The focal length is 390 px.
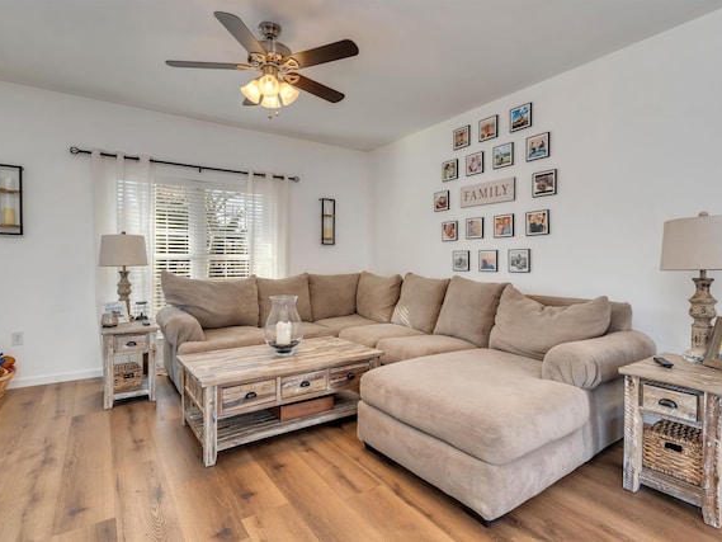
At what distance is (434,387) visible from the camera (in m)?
1.87

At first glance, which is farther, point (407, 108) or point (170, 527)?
point (407, 108)

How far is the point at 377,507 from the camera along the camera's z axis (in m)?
1.70

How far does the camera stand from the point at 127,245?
306cm

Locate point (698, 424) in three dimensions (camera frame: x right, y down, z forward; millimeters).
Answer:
(1433, 652, 1651)

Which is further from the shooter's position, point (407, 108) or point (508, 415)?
point (407, 108)

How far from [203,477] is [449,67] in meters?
3.03

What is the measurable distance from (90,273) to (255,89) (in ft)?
7.92

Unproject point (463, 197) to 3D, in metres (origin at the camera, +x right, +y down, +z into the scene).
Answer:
(0.99, -0.71, 3.74)

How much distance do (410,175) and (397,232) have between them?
2.19ft

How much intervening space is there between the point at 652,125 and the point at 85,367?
4.77 m

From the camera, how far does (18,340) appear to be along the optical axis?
10.5 feet

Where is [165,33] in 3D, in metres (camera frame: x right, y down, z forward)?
(-1.21, -1.48, 2.40)

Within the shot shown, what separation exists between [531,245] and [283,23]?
7.92ft

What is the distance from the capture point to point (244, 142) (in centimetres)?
418

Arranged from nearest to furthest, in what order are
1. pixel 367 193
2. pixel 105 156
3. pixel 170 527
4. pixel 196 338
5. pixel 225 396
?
pixel 170 527 < pixel 225 396 < pixel 196 338 < pixel 105 156 < pixel 367 193

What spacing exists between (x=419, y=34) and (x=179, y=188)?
2662 millimetres

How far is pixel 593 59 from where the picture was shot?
107 inches

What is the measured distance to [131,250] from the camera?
10.1ft

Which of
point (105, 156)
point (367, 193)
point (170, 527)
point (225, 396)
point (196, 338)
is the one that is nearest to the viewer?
point (170, 527)

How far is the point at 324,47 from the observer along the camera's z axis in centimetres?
198

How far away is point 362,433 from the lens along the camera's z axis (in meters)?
2.20

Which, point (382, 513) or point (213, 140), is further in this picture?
point (213, 140)
